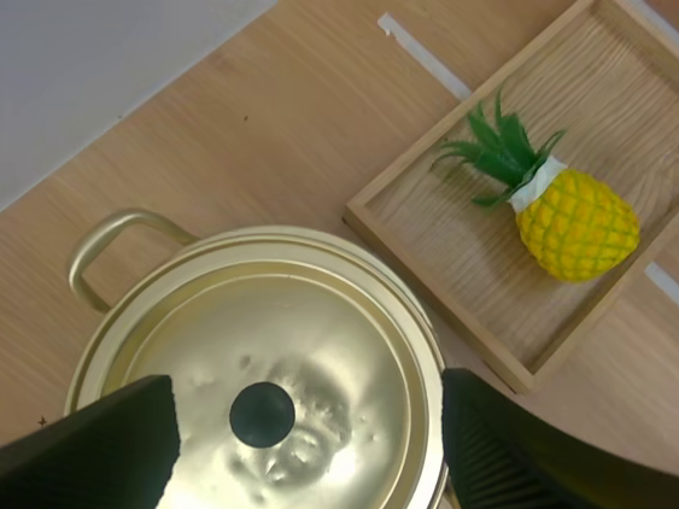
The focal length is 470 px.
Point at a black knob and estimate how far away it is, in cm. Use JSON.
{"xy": [261, 414], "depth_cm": 19.9}
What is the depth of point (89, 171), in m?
0.293
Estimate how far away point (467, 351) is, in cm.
30.0
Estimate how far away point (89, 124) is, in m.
0.291
